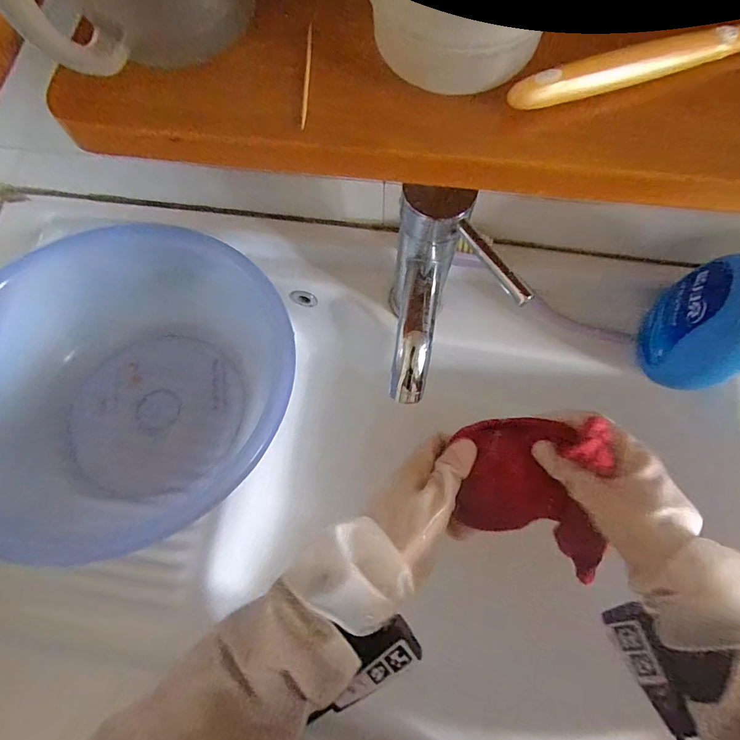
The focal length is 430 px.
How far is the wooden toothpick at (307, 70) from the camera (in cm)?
19.1
